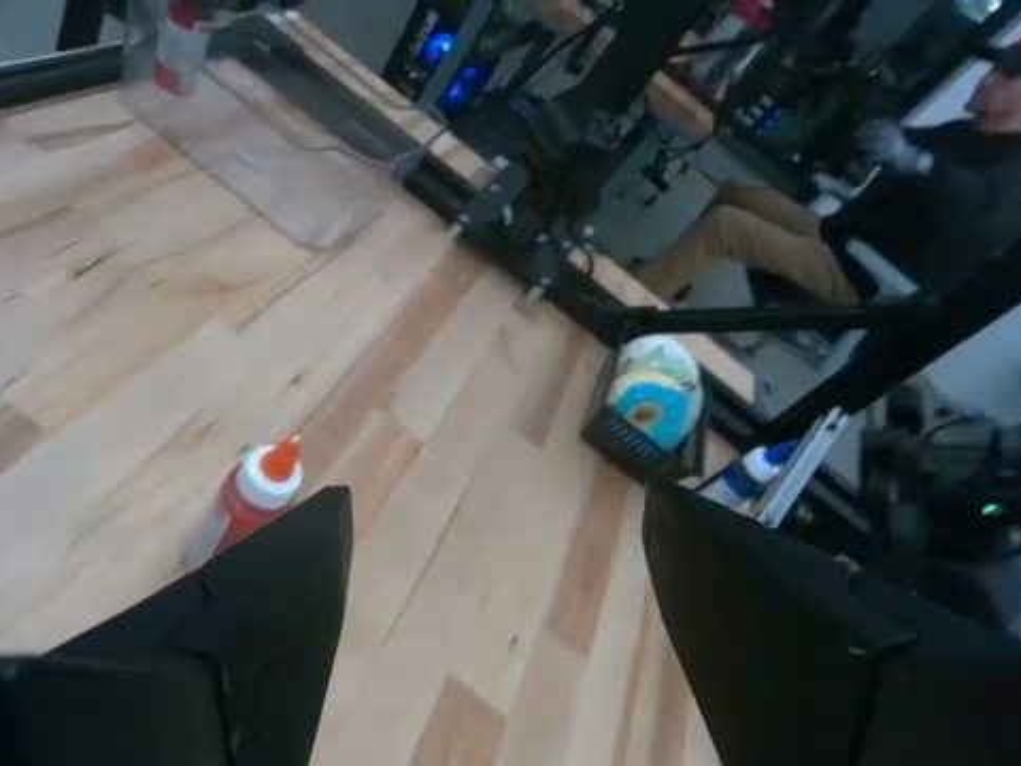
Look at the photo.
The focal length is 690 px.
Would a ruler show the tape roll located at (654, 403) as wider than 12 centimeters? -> No
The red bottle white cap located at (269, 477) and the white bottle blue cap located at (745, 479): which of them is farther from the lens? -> The white bottle blue cap
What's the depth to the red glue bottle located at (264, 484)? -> ~31.9 centimeters
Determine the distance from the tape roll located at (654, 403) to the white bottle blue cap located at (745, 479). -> ~10.0 centimeters
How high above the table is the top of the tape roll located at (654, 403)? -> ~7.9 centimeters
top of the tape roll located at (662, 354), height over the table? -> ~7.6 centimeters
